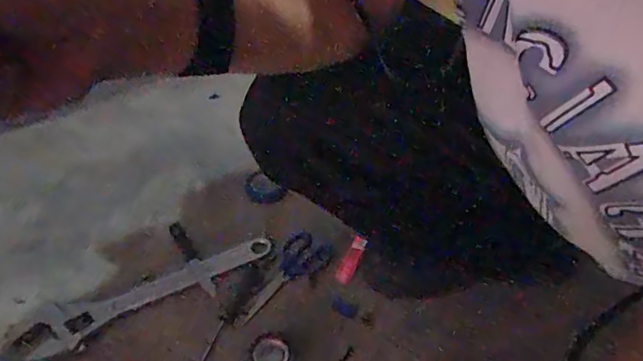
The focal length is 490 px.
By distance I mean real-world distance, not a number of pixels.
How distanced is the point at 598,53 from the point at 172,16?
0.738 ft

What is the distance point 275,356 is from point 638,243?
1.575ft

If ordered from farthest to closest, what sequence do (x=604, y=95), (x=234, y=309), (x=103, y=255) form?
(x=103, y=255), (x=234, y=309), (x=604, y=95)

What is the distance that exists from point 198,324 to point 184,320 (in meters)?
0.022

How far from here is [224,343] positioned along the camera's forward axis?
2.071 feet

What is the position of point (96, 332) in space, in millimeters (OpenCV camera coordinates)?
(-299, 202, 647)

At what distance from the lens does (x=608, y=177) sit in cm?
20.7

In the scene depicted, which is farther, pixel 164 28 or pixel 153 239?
pixel 153 239

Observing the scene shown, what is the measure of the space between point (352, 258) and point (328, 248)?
0.131 feet

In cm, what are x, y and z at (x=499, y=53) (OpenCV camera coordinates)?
(9.1, -6.5, 24.7)

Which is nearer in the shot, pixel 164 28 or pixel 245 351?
pixel 164 28

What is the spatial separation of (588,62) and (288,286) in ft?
1.779

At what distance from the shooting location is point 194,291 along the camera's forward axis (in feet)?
2.246

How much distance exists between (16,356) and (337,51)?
564 millimetres

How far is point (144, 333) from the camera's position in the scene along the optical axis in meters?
0.643

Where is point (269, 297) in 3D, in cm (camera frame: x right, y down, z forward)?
(-7.2, 16.2, 67.4)

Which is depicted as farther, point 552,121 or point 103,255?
point 103,255

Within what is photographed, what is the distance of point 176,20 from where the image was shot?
291mm

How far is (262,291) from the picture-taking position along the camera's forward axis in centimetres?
68.0

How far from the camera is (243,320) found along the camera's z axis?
65.2 centimetres

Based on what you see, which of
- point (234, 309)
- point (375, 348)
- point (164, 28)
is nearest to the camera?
point (164, 28)

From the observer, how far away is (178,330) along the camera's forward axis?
25.39 inches

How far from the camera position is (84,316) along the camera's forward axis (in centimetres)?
66.2
